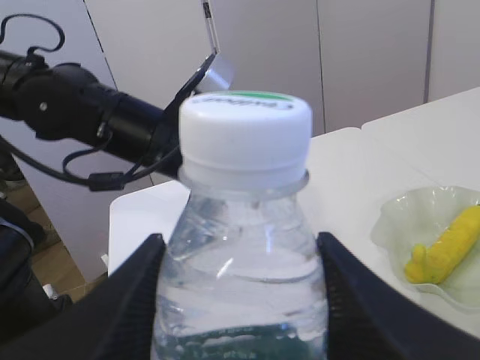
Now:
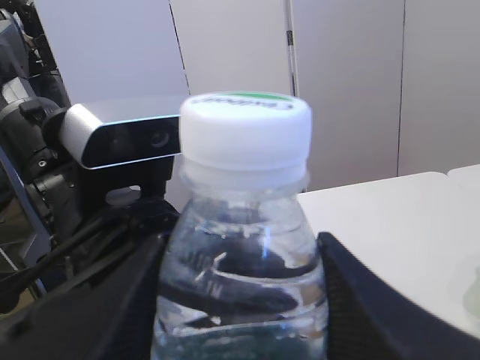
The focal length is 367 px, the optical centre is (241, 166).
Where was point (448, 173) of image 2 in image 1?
[361, 127]
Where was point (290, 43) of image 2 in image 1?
[208, 16]
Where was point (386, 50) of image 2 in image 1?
[301, 16]
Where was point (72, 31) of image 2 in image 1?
out of view
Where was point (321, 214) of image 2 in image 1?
hidden
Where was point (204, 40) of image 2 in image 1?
[117, 18]
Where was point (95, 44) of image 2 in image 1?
out of view
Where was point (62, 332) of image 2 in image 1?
on the gripper
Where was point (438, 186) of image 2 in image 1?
[352, 140]
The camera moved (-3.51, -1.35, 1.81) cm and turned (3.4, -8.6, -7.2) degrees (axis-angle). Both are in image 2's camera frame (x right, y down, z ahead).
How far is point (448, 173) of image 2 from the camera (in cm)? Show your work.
Match in image 1: (361, 127)
Lens distortion: small
With the camera's turn undone = (361, 127) rotated by (-3.4, 8.6, 7.2) degrees = (428, 167)
Parallax in x = 428 - 448 = -20 px
Pixels from centre = 428 - 241 = 187 px
Depth = (focal length * move right - pixels from centre * move ahead) / parallax = (367 * (-3.51) - 187 * 1.81) / (-20) = (-1288.17 - 338.47) / (-20) = -1626.64 / (-20) = 81.3 cm
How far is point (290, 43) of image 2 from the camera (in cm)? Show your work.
Match in image 1: (208, 16)
Lens distortion: small
With the camera's turn undone = (208, 16) rotated by (-3.4, 8.6, 7.2) degrees = (281, 41)
Parallax in x = 281 - 290 = -9 px, too small to triangulate
Depth by eye: about 129.4 cm
